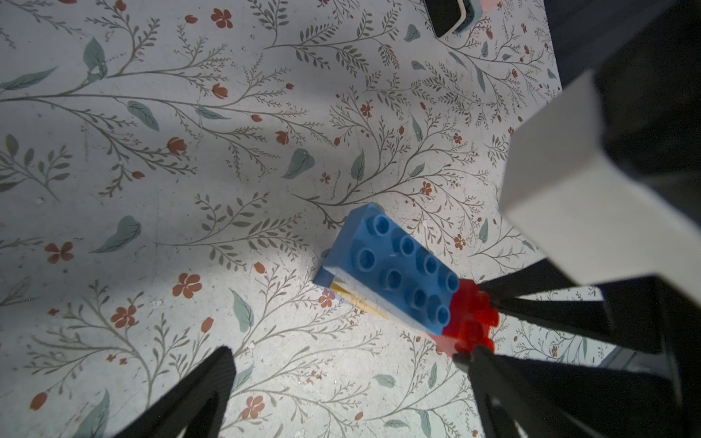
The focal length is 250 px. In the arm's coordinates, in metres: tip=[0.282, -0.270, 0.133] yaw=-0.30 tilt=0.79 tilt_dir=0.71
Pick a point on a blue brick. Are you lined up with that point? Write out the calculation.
Blue brick: at (378, 260)
Spot straight below the gripper: (280, 311)
Offset right in the image ≈ 0.013 m
Offset up in the image ≈ 0.035 m
Image right, in the arm's axes = (cos(yaw), sin(yaw)) = (cos(-0.30), sin(-0.30)) = (0.955, -0.296)
Image up, in the arm's axes = (-sin(yaw), cos(yaw)) = (0.296, 0.955)
Move = offset right × image right + offset up × image up = 0.013 × (0.955, -0.296) + 0.035 × (0.296, 0.955) = (0.023, 0.030) m
Goal = tip + move = (0.282, -0.270) + (0.023, 0.030) = (0.305, -0.240) m
Length of the move = √(0.023² + 0.030²) = 0.038 m
Lined up (within 0.02 m)? 0.038 ≥ 0.02, so no
